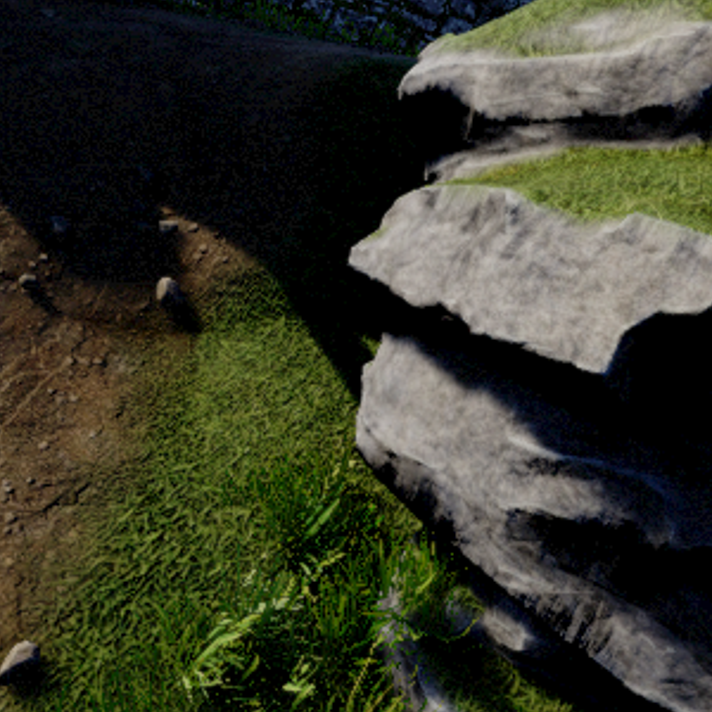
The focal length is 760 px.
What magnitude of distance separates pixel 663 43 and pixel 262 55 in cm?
730

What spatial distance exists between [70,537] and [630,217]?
453cm

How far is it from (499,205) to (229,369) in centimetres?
400

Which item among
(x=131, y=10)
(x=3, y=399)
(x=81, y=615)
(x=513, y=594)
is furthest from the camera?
(x=131, y=10)

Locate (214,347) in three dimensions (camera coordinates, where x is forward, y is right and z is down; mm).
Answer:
(7818, -1484, -122)

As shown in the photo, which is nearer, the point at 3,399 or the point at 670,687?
the point at 670,687

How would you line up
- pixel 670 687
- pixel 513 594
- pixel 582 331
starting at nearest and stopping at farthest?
1. pixel 582 331
2. pixel 670 687
3. pixel 513 594

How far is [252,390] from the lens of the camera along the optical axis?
7524mm

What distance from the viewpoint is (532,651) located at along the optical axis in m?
5.19

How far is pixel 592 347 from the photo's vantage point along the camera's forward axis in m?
3.94

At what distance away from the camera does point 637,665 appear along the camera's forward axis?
463 centimetres

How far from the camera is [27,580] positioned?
5391 millimetres

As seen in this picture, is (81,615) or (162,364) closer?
(81,615)

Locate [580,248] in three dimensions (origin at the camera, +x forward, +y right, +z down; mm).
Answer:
(3987, 1149, -582)

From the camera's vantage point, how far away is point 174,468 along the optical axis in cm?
670

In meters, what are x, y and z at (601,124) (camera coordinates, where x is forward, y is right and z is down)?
(4.89, 1.57, -1.52)

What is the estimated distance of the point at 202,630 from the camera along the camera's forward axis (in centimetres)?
549

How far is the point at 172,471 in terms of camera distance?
667cm

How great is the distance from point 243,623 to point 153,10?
420 inches

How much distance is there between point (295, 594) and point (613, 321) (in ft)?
11.8

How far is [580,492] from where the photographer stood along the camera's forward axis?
4.44m

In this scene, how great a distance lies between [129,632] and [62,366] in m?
2.58
